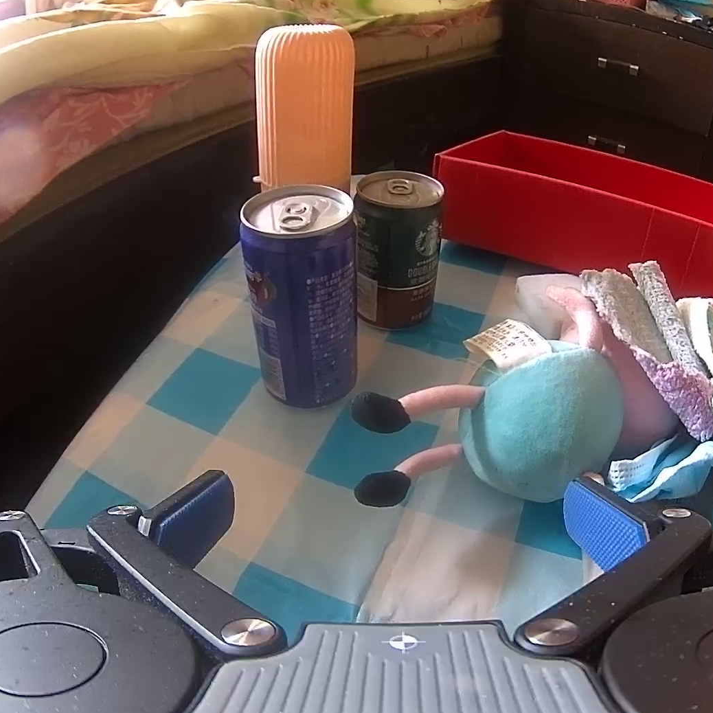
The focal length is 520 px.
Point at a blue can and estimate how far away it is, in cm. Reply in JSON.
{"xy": [295, 231], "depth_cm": 21.0}
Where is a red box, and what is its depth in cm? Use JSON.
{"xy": [535, 200], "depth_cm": 34.9}
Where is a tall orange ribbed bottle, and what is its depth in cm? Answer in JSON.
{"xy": [302, 64], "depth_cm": 23.3}
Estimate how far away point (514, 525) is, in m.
0.232
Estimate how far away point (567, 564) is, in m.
0.216
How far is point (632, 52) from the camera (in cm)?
83.6
